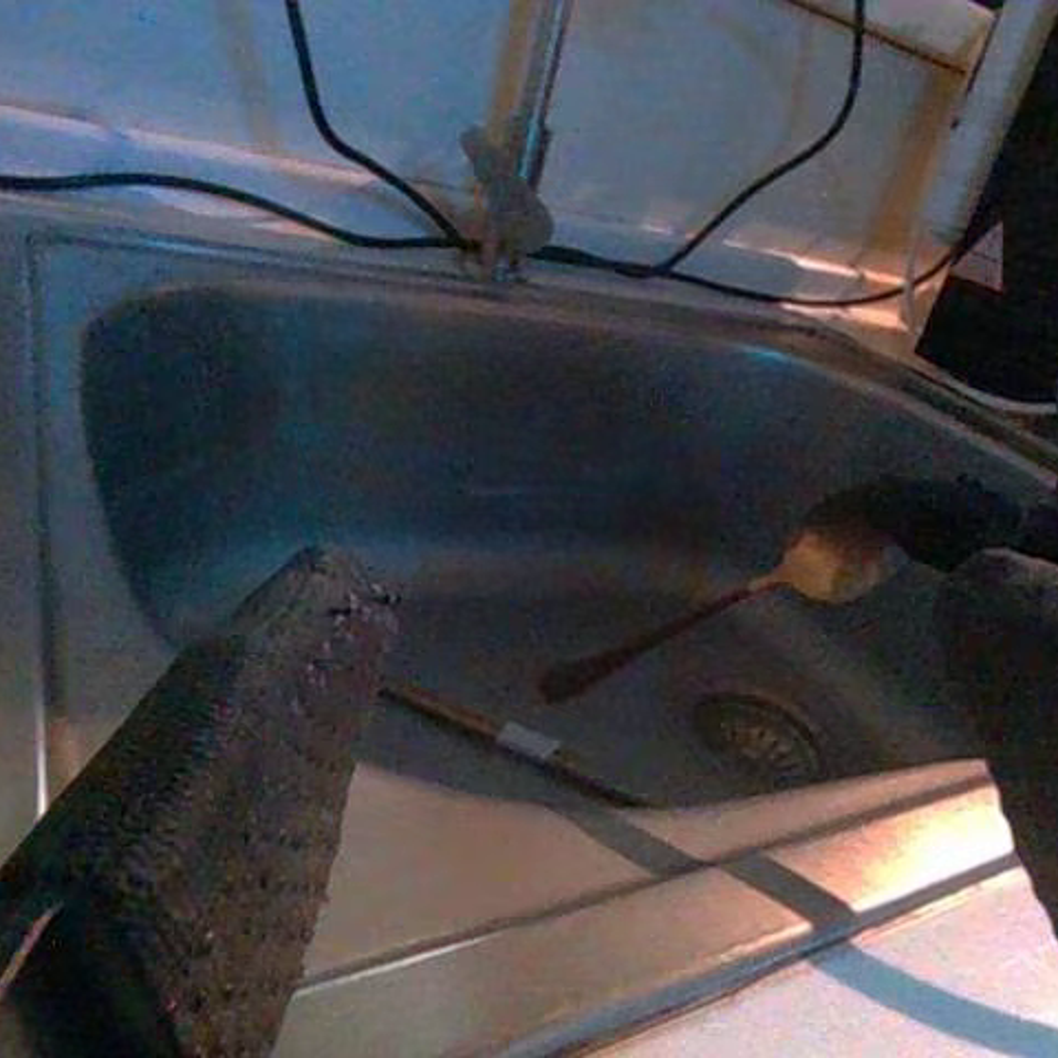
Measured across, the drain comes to 3.2 inches.
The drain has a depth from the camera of 20.5 inches.
